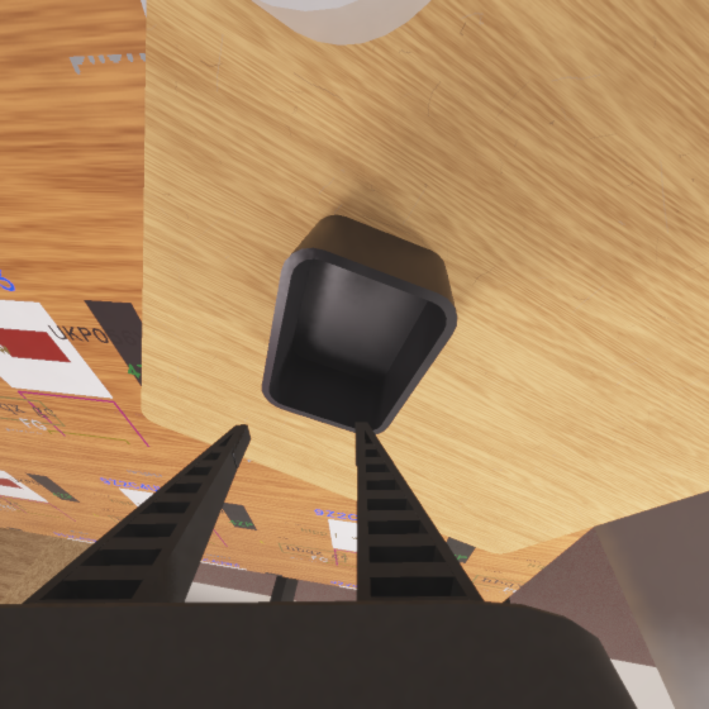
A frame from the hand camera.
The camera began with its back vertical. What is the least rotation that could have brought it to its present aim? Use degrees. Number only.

50

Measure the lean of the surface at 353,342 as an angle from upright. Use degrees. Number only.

90

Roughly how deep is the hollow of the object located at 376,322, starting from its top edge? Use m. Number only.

0.044

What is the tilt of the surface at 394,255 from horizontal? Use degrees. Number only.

90

